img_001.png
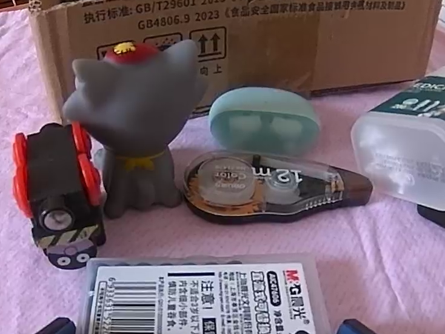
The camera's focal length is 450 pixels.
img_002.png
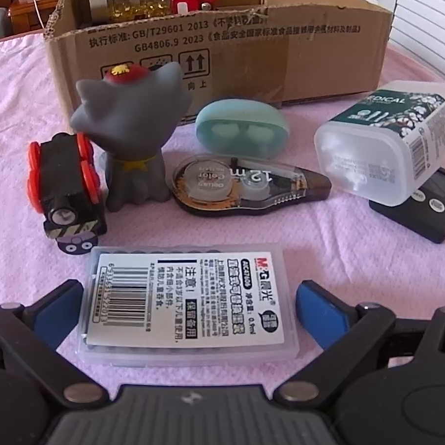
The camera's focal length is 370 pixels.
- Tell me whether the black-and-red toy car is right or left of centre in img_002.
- Left.
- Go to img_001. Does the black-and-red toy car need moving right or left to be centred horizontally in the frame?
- Right.
